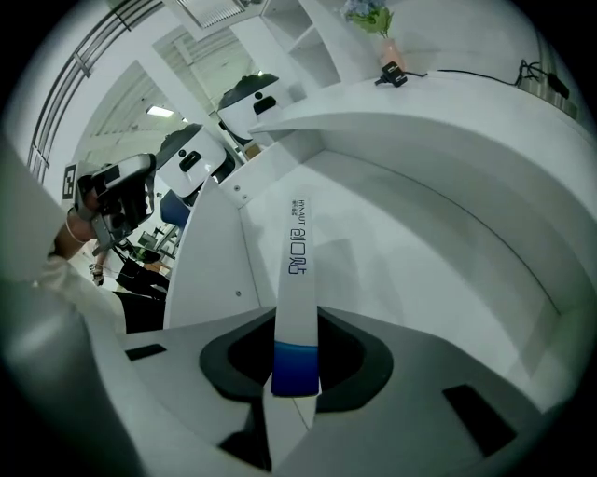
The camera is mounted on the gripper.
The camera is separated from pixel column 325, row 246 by 18 cm.
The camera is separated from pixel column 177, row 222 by 128 cm.
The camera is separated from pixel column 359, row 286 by 13 cm.
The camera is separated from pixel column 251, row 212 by 31 cm.
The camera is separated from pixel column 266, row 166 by 31 cm.
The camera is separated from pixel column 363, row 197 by 19 cm.
